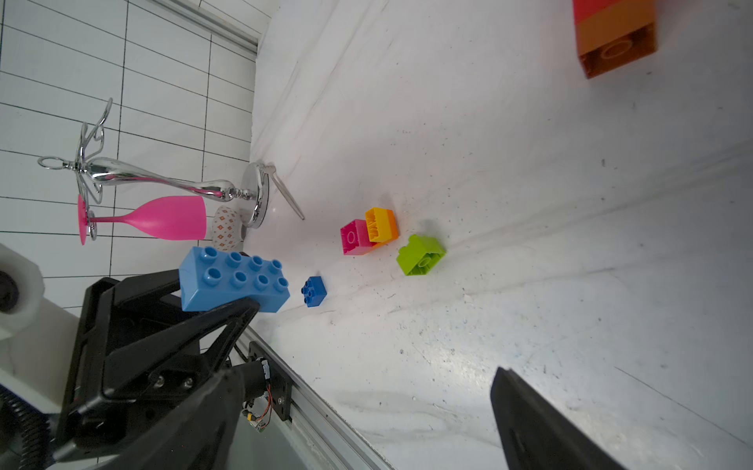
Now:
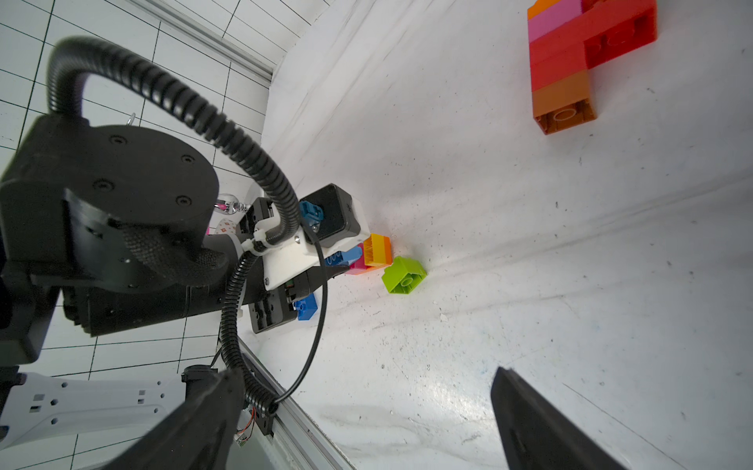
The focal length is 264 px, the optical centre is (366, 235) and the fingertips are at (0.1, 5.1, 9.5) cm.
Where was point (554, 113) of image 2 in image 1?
[604, 48]
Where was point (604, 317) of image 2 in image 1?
[667, 291]
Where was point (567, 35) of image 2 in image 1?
out of view
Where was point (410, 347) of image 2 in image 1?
[430, 331]
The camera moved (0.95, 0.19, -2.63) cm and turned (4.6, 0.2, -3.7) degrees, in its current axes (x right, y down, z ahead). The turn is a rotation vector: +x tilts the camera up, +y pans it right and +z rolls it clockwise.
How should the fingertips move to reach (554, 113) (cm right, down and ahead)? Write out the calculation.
In image 1: (604, 48)
Lens distortion: small
Corrected for the turn = (604, 48) rotated by (-4.6, -0.2, 3.7) degrees = (601, 93)
Disparity in x = 601 - 554 = 47 px
Pixels from centre = 601 - 366 = 235 px
Depth = (focal length * move right - pixels from centre * move ahead) / disparity = (264 * 0.95 - 235 * (-2.63)) / 47 = (250.8 - (-618.05)) / 47 = 868.85 / 47 = 18.5 cm
Right of the camera: about 13.2 cm
Down from the camera: about -8.0 cm
Offset = (right, down, depth) - fingertips = (13.2, -8.0, 18.5) - (0.1, 5.1, 9.5) = (13.1, -13.1, 9.0) cm
Between the fingers? no
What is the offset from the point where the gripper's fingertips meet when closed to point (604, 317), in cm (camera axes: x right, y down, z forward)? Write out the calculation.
In image 1: (667, 291)
Lens distortion: small
Corrected for the turn = (667, 291) rotated by (-4.6, -0.2, 3.7) degrees = (667, 333)
Disparity in x = 667 - 604 = 63 px
Pixels from centre = 667 - 366 = 301 px
Depth = (focal length * move right - pixels from centre * move ahead) / disparity = (264 * 0.95 - 301 * (-2.63)) / 63 = (250.8 - (-791.63)) / 63 = 1042.43 / 63 = 16.5 cm
Right of the camera: about 15.0 cm
Down from the camera: about 4.8 cm
Offset = (right, down, depth) - fingertips = (15.0, 4.8, 16.5) - (0.1, 5.1, 9.5) = (14.9, -0.3, 7.0) cm
Between the fingers? no
